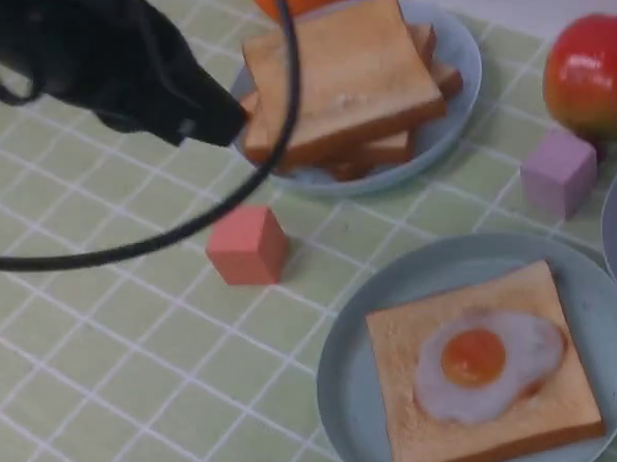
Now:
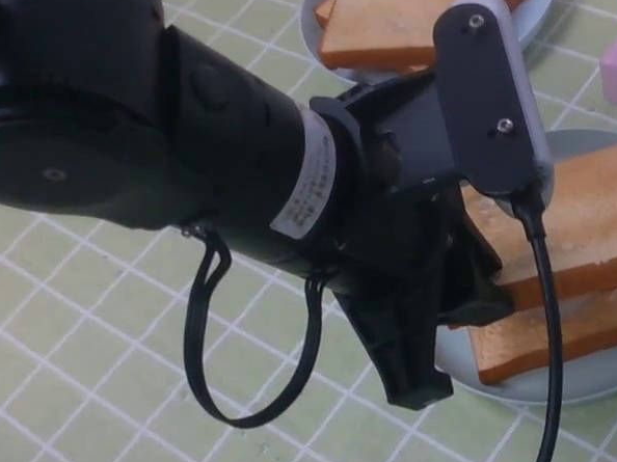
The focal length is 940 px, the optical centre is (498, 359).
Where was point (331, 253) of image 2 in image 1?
moved
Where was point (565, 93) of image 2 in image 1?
[487, 194]
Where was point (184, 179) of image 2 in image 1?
moved
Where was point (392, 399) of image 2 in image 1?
moved
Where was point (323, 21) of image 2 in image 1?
[246, 115]
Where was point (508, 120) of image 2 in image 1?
moved
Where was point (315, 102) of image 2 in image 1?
moved
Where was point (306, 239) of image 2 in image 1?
moved
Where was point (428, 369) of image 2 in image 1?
moved
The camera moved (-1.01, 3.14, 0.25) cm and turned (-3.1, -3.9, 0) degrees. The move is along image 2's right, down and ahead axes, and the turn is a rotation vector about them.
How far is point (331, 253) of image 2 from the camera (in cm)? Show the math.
Match in image 1: it moved, so can't triangulate
Depth by eye ≈ 36.0 cm
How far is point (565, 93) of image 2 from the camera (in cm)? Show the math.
Match in image 1: (487, 194)
Lens distortion: small
Corrected for the turn = (487, 194) rotated by (3.1, 3.9, 0) degrees = (551, 141)
Disparity in y = 141 - 93 = 48 px
Pixels from centre = 141 - 359 = -218 px
Depth = (focal length × move down - pixels from centre × move ahead) / disparity = (940 × 3.14 - (-218) × 0.25) / 48 = (2951.6 - (-54.5)) / 48 = 3006.1 / 48 = 62.6 cm
